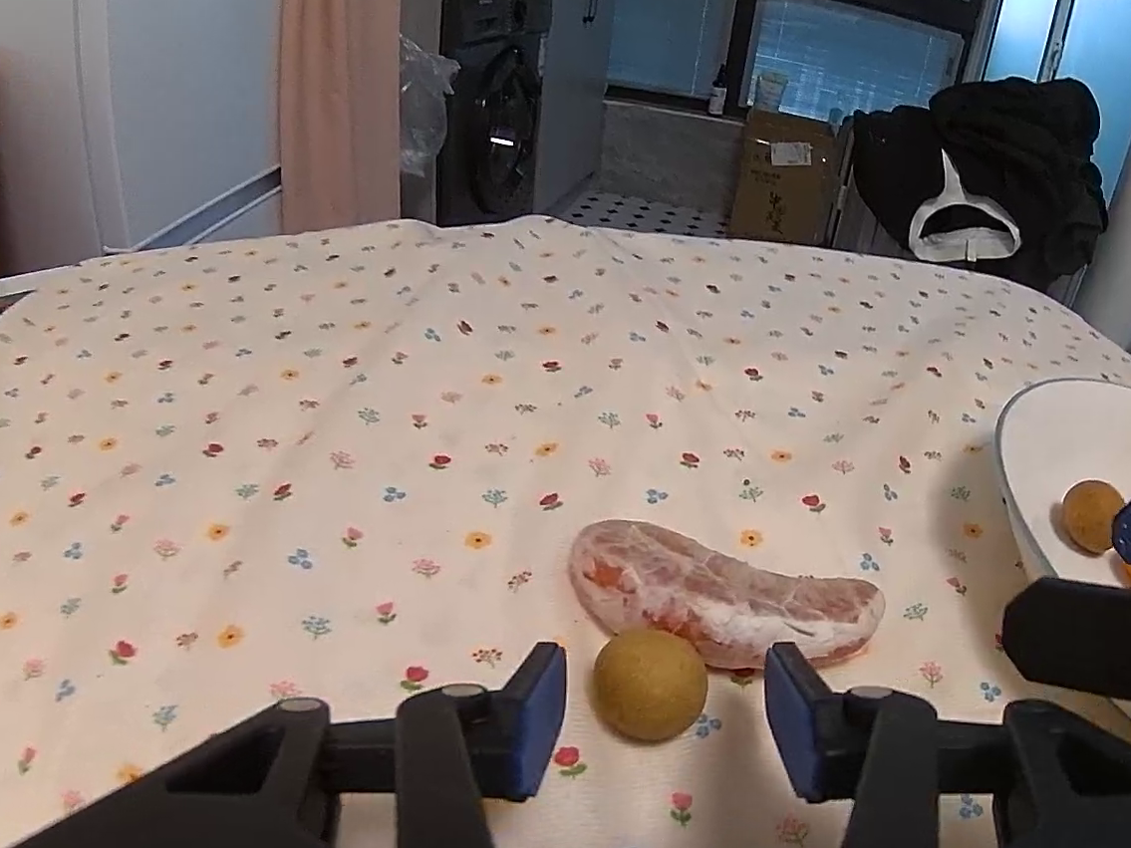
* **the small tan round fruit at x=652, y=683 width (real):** 2.7 centimeters
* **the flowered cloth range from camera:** 21.1 centimeters
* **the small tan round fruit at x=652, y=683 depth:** 16.4 centimeters
